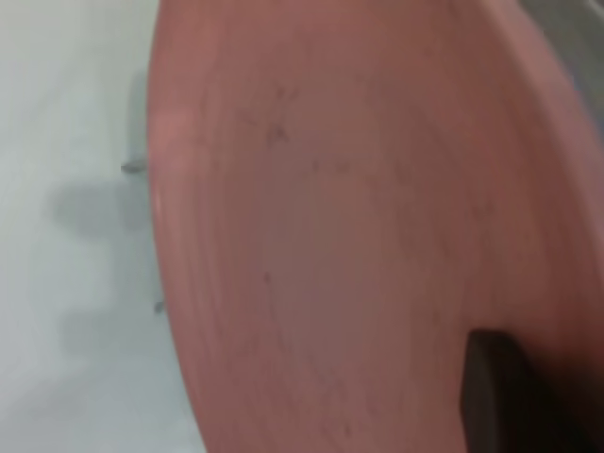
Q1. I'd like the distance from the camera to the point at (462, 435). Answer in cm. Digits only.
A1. 15.0

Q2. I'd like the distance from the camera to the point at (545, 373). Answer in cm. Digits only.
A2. 11.1

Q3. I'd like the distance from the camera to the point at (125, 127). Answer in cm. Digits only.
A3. 34.2

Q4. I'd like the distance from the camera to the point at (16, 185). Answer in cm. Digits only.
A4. 32.1

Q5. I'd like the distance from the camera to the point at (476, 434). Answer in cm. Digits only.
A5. 11.2

